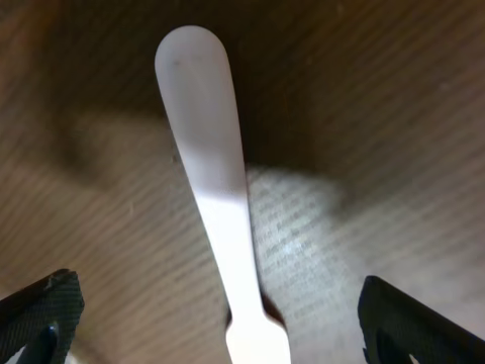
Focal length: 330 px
Q: gripper pushed 60 millimeters where it points... still short of the white spoon? Yes or no?
A: no
Q: what's the in-plane offset to the white spoon from the tool tip's line
Give it in mm. Tell me briefly.
A: Go 7 millimeters left and 62 millimeters up.
